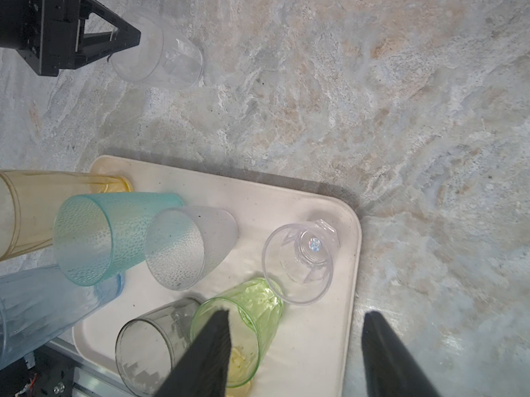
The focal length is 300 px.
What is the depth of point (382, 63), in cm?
30.8
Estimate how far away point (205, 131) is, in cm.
37.8
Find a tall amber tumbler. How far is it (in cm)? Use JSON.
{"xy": [13, 201], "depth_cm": 27.5}
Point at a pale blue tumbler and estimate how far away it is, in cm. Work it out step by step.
Location: (16, 310)
Edge pixels: (14, 273), (52, 338)
Apparent span = √((52 − 14)² + (338 − 273)²) = 75 px
Physical span ≈ 7.7 cm
Depth = focal length × physical span ÷ apparent span = 300 × 7.7 ÷ 75 = 30.8 cm
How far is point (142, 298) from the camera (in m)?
0.405
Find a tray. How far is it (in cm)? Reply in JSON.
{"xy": [297, 393], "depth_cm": 33.1}
